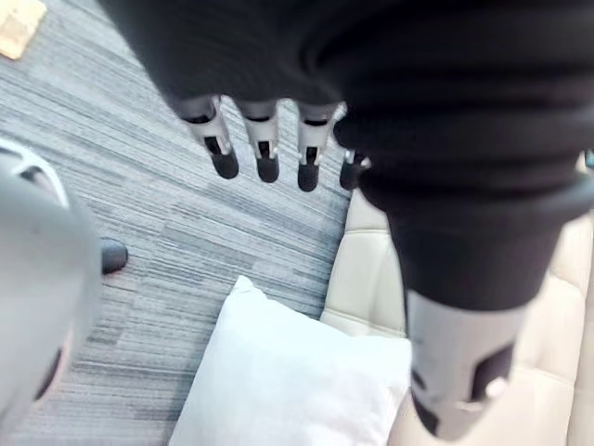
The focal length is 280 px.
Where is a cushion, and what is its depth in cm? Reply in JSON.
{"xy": [281, 378], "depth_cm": 41.7}
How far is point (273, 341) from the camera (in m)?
0.460
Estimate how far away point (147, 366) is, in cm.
51.6
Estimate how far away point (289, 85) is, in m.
0.079
